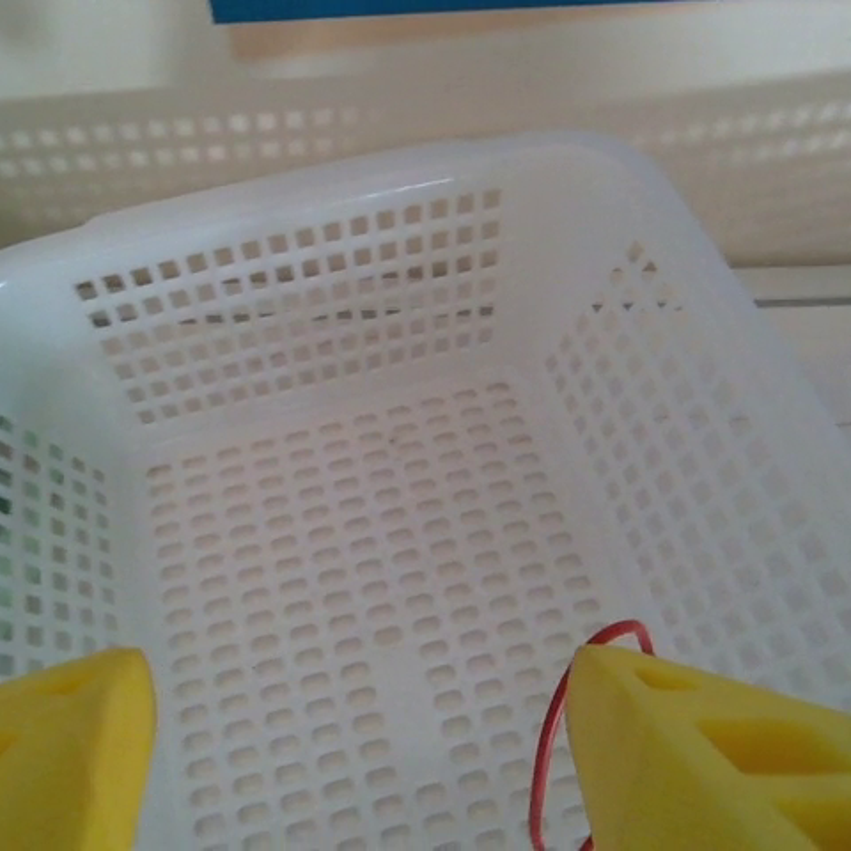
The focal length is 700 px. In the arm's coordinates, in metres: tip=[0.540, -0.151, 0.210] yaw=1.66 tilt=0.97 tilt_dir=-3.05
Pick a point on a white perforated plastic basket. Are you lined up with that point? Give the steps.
White perforated plastic basket: pixel (11, 286)
Spot straight below the gripper: (366, 772)
Error right in the picture ≈ -0.119 m
Error up in the picture ≈ 0.146 m
Picture right, in the arm's axes = (cos(yaw), sin(yaw)) = (cos(1.66), sin(1.66)) = (-0.089, 0.996)
Picture up, in the arm's axes = (-sin(yaw), cos(yaw)) = (-0.996, -0.089)
Move = error right × picture right + error up × picture up = -0.119 × (-0.089, 0.996) + 0.146 × (-0.996, -0.089) = (-0.135, -0.132) m
New position = tip + move = (0.540, -0.151) + (-0.135, -0.132) = (0.405, -0.283) m
Length of the move = √((-0.135)² + (-0.132)²) = 0.189 m
Lined up (within 0.02 m)? 0.189 ≥ 0.02, so no
